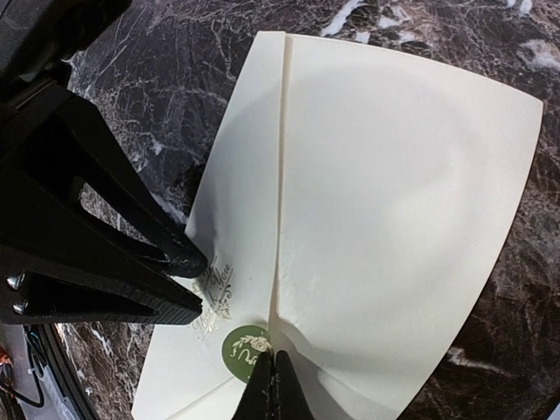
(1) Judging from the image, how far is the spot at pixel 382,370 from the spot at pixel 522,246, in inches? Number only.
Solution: 2.2
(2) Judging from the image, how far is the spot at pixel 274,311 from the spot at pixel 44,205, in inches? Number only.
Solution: 3.1
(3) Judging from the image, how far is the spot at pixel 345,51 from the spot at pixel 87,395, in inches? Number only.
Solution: 11.6
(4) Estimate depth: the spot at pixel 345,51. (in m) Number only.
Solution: 0.094
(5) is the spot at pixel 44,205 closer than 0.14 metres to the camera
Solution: yep
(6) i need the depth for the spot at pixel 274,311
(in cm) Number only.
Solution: 10.1
